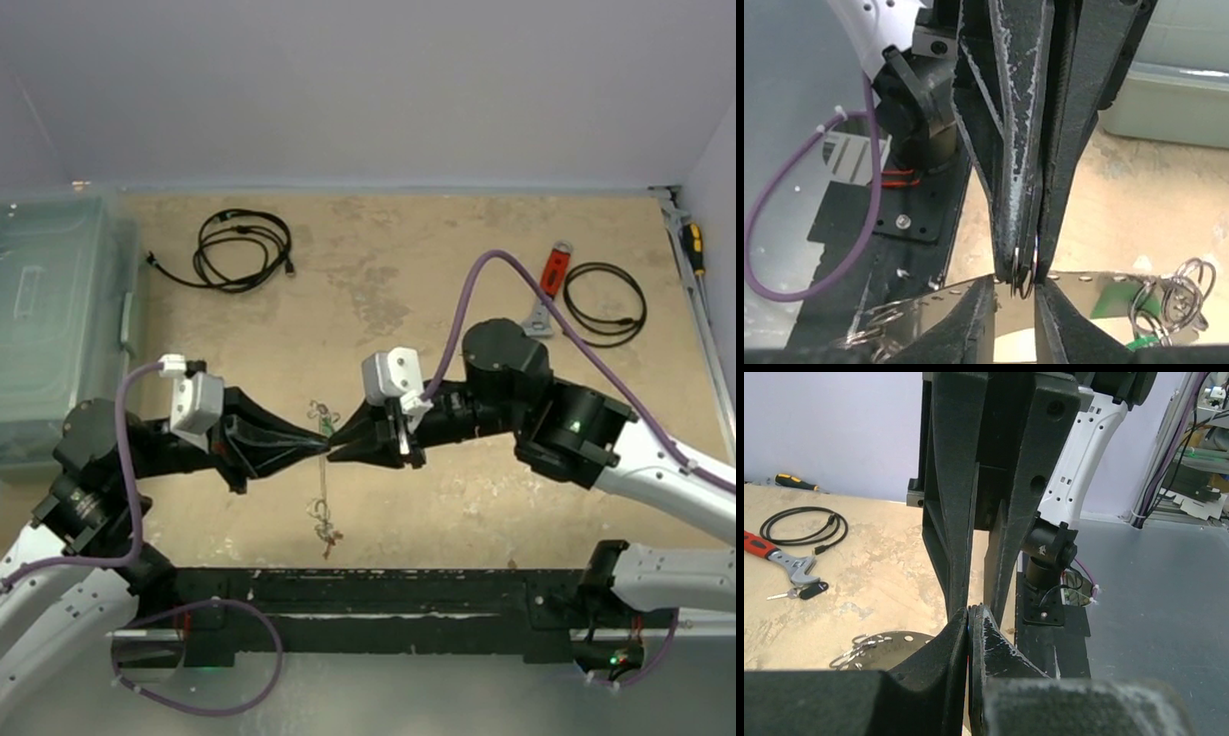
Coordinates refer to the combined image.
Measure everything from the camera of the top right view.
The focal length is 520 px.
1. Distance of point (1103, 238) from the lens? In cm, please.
49.2cm
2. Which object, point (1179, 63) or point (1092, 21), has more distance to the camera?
point (1179, 63)
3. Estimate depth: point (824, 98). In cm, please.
56.7cm
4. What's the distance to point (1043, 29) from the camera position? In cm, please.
12.8cm
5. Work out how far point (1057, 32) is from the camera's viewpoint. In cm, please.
13.4cm
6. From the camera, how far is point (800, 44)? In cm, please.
61.1cm
